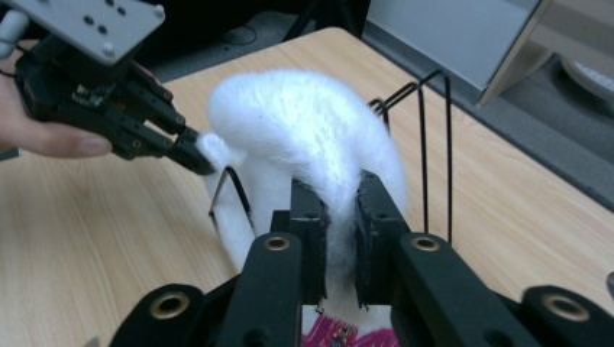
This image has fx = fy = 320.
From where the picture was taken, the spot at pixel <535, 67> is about 151.6cm away.
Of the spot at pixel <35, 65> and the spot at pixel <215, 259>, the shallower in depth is the spot at pixel <35, 65>.
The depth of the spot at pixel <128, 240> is 30.8cm.
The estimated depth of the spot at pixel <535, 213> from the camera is 35.5cm.
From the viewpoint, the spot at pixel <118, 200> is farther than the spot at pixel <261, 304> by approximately 28.4cm.
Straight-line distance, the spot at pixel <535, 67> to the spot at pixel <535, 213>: 154.5cm.
